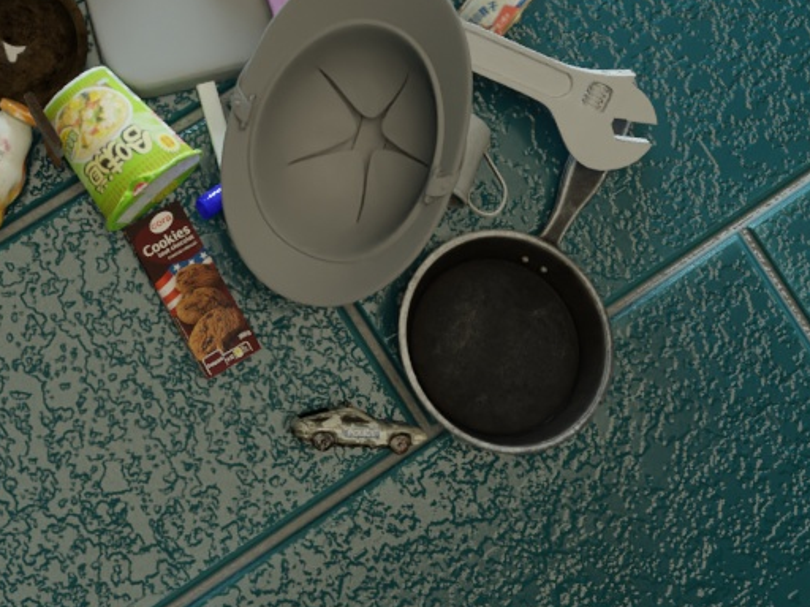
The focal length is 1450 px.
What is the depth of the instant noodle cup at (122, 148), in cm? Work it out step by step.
Opposite edges: (66, 84), (161, 198)
Actual size ≈ 12.1 cm
Size in the image = sqrt((161 - 66)^2 + (198 - 84)^2) = 148 px
Distance = focal length * actual size / size in the image = 1450 * 12.1 / 148 = 118.5 cm
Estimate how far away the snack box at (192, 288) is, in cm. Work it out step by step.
Opposite edges: (150, 213), (234, 365)
Actual size ≈ 14.4 cm
Size in the image = sqrt((234 - 150)^2 + (365 - 213)^2) = 174 px
Distance = focal length * actual size / size in the image = 1450 * 14.4 / 174 = 120.0 cm
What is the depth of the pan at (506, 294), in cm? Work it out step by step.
Opposite edges: (569, 140), (569, 436)
Actual size ≈ 25.1 cm
Size in the image = 436 - 140 = 296 px
Distance = focal length * actual size / size in the image = 1450 * 25.1 / 296 = 123.0 cm
